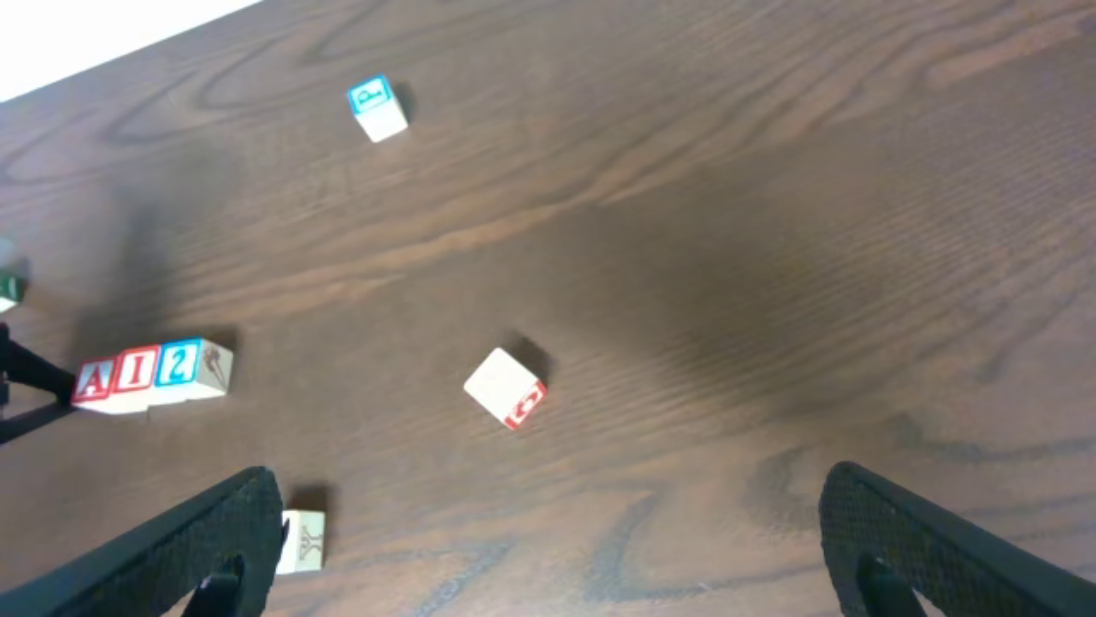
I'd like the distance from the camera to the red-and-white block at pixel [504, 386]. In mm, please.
300mm

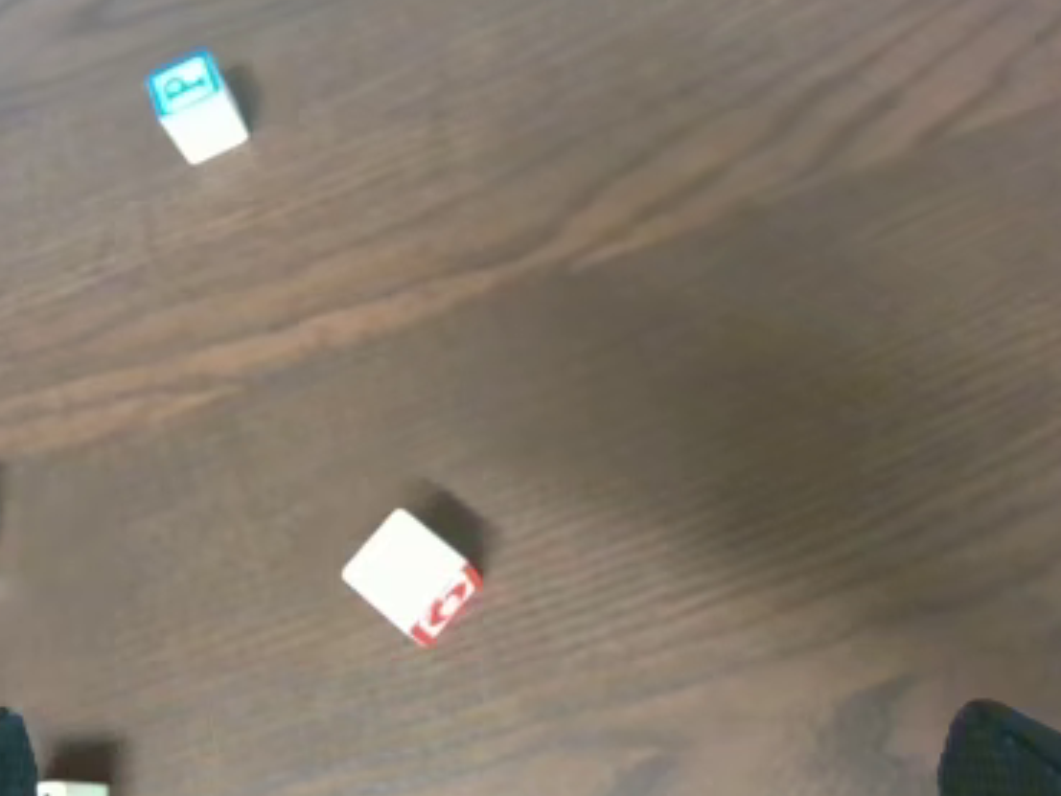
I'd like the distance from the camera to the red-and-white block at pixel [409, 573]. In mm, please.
300mm

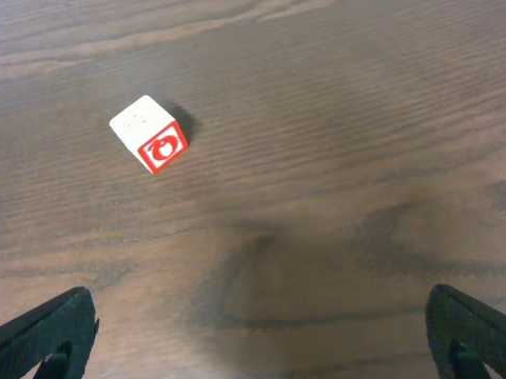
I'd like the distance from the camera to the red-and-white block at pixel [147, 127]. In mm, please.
199mm

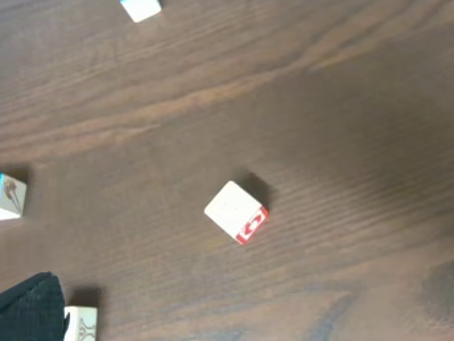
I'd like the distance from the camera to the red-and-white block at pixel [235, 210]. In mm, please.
300mm

